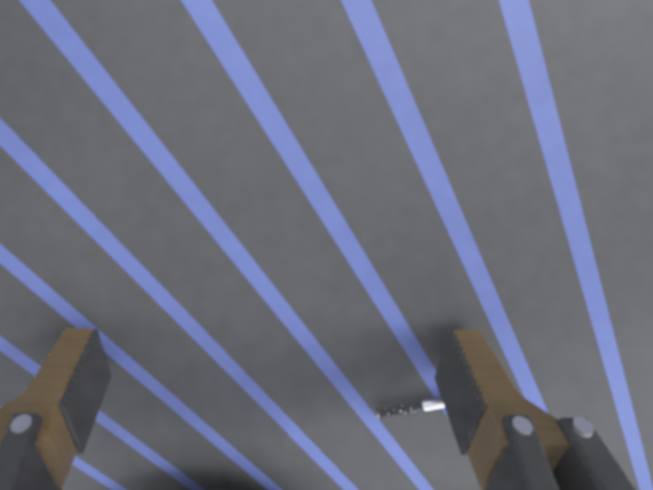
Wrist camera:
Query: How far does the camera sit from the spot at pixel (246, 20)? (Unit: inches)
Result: Roughly 3.5 inches.
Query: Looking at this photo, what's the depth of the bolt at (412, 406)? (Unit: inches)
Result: Roughly 6.7 inches.
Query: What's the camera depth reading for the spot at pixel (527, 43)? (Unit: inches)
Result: Roughly 3.9 inches.
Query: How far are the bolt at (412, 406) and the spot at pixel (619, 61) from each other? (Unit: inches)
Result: Roughly 4.9 inches.
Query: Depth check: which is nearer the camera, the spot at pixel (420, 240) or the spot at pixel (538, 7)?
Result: The spot at pixel (538, 7).
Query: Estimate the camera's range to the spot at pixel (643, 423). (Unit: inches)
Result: Roughly 7.7 inches.
